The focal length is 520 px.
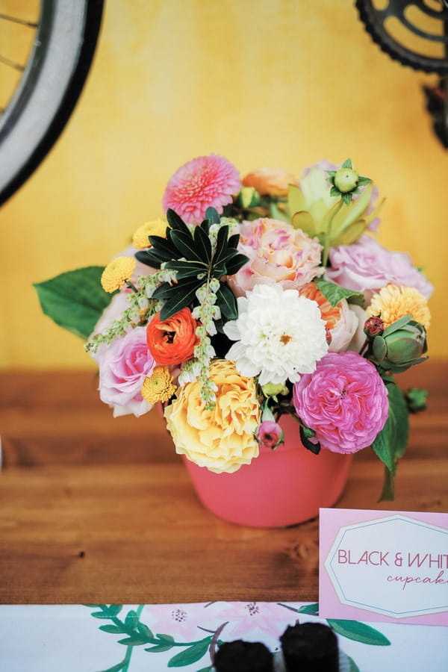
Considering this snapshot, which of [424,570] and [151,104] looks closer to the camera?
[424,570]

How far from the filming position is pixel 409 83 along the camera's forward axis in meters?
1.08

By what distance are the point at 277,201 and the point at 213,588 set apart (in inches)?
21.2

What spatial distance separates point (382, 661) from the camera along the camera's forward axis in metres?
0.54

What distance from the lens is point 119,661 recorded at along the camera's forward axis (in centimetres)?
55

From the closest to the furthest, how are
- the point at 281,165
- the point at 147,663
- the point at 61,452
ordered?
1. the point at 147,663
2. the point at 61,452
3. the point at 281,165

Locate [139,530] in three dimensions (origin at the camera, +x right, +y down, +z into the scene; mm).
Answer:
(-123, 282, 754)

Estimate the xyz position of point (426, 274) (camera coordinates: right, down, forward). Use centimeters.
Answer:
(46, -14, 119)

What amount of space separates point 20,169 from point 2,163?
0.04 metres

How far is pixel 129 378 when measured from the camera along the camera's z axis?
1.94ft

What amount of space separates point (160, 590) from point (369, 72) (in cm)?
103

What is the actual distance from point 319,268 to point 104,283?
253 millimetres

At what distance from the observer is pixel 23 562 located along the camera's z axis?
701mm

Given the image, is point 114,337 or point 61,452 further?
point 61,452

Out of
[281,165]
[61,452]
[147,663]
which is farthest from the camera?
[281,165]

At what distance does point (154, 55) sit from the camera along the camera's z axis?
108 centimetres

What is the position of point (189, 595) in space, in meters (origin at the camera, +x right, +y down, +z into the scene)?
(-0.04, 0.32, 0.64)

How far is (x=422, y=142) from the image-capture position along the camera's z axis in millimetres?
1108

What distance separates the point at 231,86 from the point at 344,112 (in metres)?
0.24

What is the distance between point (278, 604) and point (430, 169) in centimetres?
92

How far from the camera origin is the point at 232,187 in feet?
2.15

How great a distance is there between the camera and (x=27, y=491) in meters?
0.85

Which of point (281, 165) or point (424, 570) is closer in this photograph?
point (424, 570)
